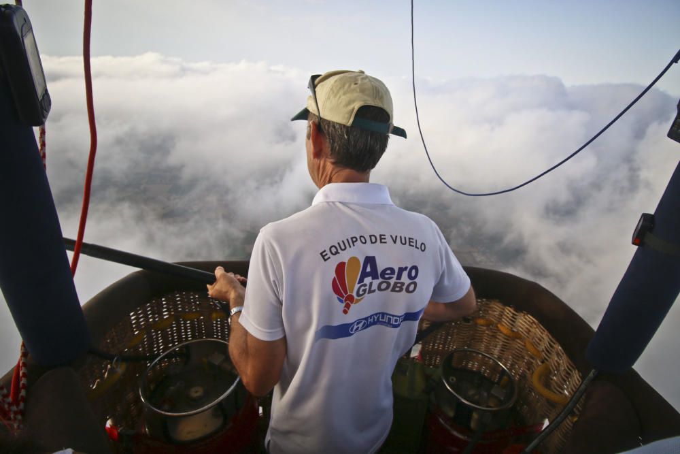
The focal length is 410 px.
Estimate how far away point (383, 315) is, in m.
0.871
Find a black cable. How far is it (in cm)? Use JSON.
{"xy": [122, 357], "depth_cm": 120.2}
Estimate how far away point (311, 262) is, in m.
0.763
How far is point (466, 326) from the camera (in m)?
1.487
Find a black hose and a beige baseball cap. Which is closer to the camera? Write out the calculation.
Black hose: pixel (141, 262), depth ≈ 111.7 cm
Beige baseball cap: pixel (350, 99), depth ≈ 82.5 cm
Depths: 82.5 < 111.7
Closer to the camera: beige baseball cap
